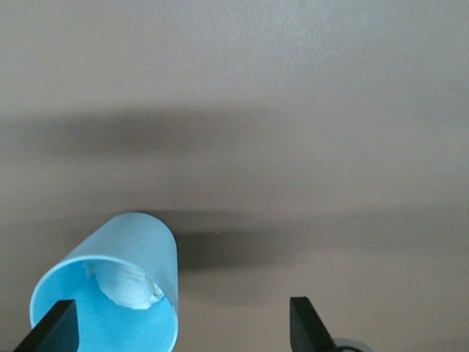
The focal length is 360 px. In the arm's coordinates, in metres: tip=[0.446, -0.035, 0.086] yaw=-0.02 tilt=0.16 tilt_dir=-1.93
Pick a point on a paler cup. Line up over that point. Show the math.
Paler cup: at (118, 305)
Going straight down, the gripper lands at: (198, 222)
Offset right in the image ≈ -0.054 m
Offset up in the image ≈ -0.050 m
Image right, in the arm's axes = (cos(yaw), sin(yaw)) = (cos(-0.02), sin(-0.02)) = (1.000, -0.020)
Image up, in the arm's axes = (-sin(yaw), cos(yaw)) = (0.020, 1.000)
Move = offset right × image right + offset up × image up = -0.054 × (1.000, -0.020) + (-0.050) × (0.020, 1.000) = (-0.055, -0.049) m
New position = tip + move = (0.446, -0.035) + (-0.055, -0.049) = (0.391, -0.084) m
Length of the move = √((-0.055)² + (-0.049)²) = 0.074 m
Lined up already (within 0.02 m)? 0.074 ≥ 0.02, so no
